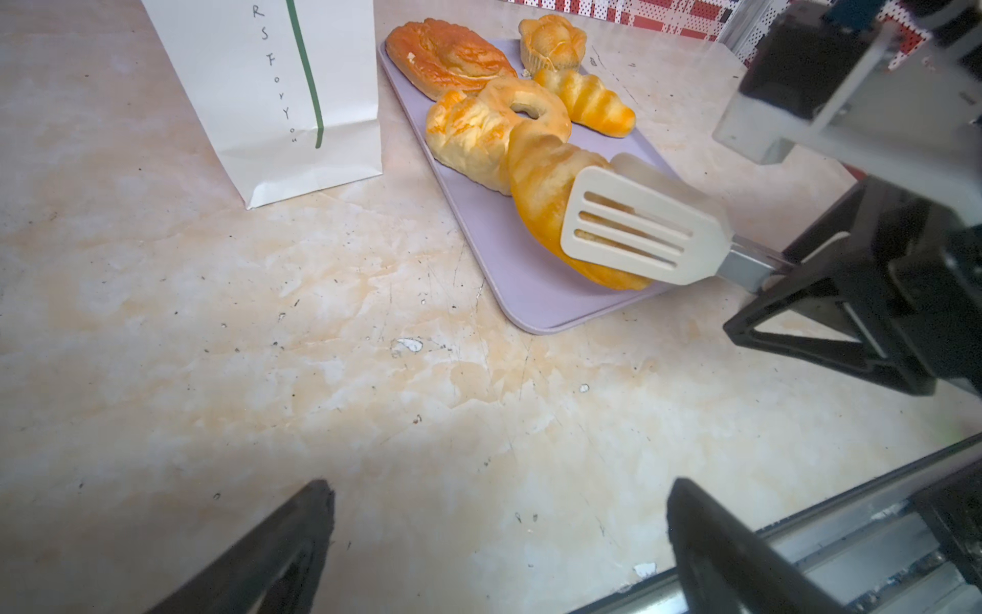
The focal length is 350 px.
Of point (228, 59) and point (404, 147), point (228, 59) is higher.
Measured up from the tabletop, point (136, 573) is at 0 millimeters.
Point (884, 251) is 158 millimeters above the tabletop.
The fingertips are 115 millimeters off the tabletop.
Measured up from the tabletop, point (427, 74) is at 24 millimeters.
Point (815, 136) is 169 millimeters above the tabletop.
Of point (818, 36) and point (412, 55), point (818, 36) is higher.
